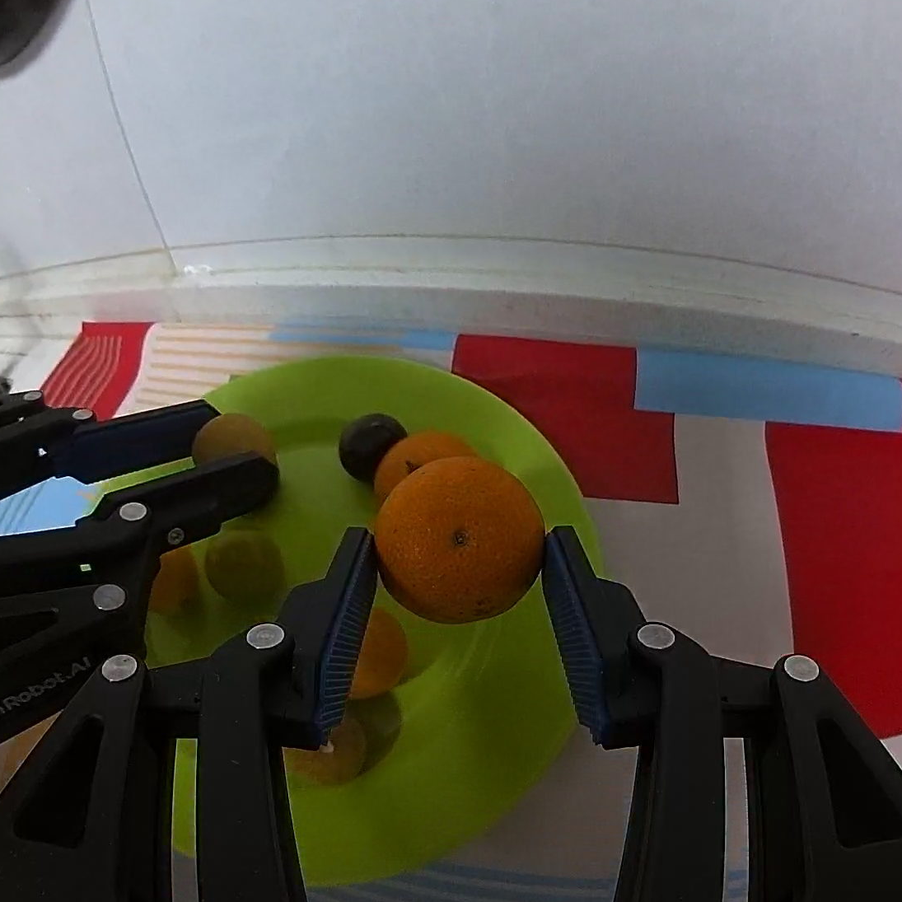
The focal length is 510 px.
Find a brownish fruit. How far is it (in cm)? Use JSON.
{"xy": [385, 652], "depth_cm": 13.5}
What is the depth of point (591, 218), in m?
0.209
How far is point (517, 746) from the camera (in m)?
0.120
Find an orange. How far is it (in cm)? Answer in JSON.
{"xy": [458, 534], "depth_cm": 10.3}
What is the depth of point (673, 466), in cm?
20.2
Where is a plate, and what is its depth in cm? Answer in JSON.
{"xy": [481, 716], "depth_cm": 13.2}
